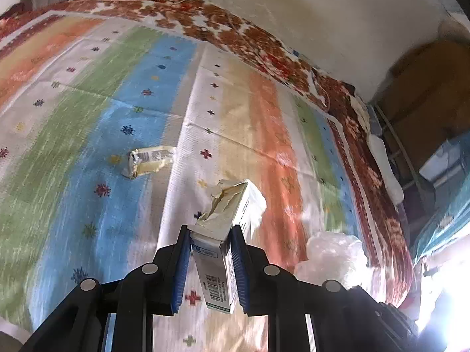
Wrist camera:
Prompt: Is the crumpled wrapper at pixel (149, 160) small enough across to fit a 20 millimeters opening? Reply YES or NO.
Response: NO.

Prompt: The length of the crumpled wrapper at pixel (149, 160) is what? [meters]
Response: About 0.066 meters.

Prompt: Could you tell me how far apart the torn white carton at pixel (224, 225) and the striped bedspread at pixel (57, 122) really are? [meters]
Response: About 0.321 meters.

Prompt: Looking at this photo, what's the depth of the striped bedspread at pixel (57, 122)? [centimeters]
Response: I'd say 25.9 centimeters.

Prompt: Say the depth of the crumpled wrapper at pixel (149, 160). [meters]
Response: 0.280 meters from the camera.

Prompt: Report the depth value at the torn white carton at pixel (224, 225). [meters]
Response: About 0.120 meters.

